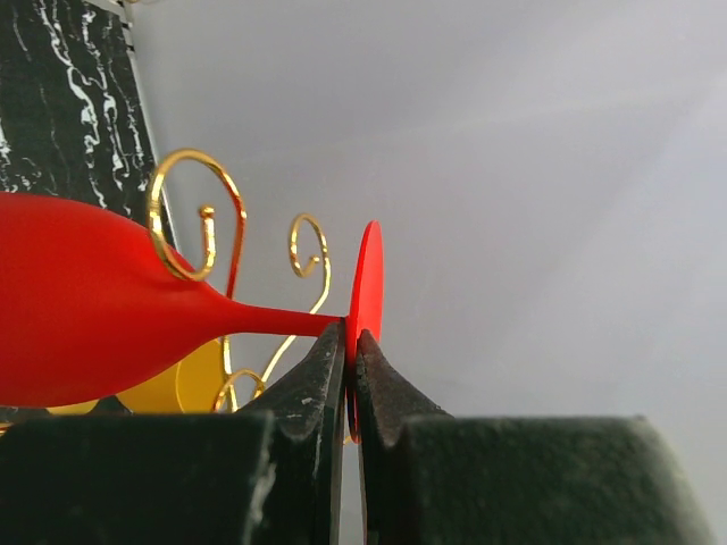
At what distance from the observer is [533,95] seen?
0.536 metres

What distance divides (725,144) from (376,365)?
588 mm

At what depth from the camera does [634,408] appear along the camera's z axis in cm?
58.4

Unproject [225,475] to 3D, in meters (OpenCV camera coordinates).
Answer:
(-0.009, 0.014, 0.031)

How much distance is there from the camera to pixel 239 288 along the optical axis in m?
0.704

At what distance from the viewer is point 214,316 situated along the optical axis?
144 mm

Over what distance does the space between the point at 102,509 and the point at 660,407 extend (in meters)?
0.703

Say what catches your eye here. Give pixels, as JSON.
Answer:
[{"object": "red plastic wine glass", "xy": [80, 318]}]

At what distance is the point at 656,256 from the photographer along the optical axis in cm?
53.3

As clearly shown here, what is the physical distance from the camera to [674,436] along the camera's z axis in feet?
1.901

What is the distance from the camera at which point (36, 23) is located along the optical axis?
1.566ft

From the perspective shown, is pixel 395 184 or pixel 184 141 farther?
pixel 184 141

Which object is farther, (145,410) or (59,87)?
(59,87)

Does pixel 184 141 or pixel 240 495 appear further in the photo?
pixel 184 141

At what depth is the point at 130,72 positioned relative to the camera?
1.986 ft

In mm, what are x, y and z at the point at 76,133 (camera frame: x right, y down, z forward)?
(-324, -166, 511)

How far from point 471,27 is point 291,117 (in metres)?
0.262

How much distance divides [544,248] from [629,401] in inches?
9.30
